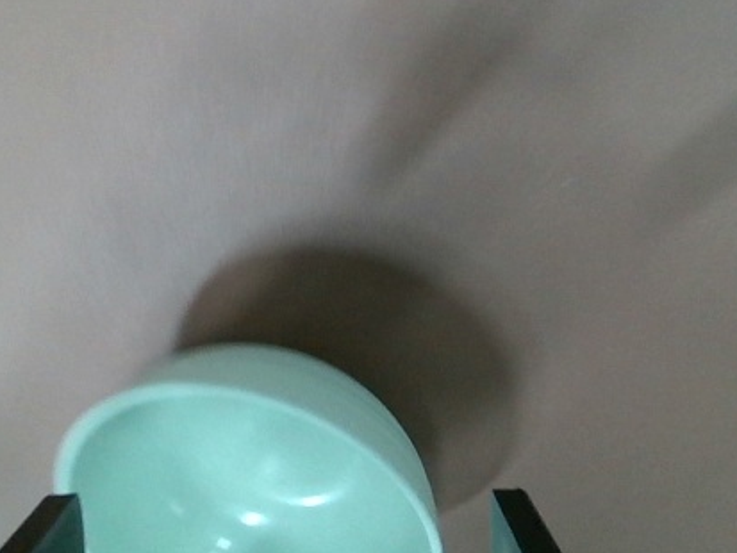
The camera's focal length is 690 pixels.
Find the distance between the point at (580, 518) and the camera.
28 centimetres
How far is the green bowl at (250, 503) from where the picture was taken?
29 centimetres
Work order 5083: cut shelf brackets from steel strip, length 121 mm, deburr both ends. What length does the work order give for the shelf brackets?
121 mm
From this vantage point, how far off is the point at (161, 487)?
27 centimetres
Any idea how far the point at (97, 507) is from the point at (88, 318)?
7 centimetres
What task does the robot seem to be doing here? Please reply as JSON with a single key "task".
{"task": "picking up or placing a bowl"}
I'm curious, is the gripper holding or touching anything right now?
A mint-green bowl is between the gripper's fingers, but it's not clear whether they are gripping it.
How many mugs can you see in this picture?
There are no mugs in view.
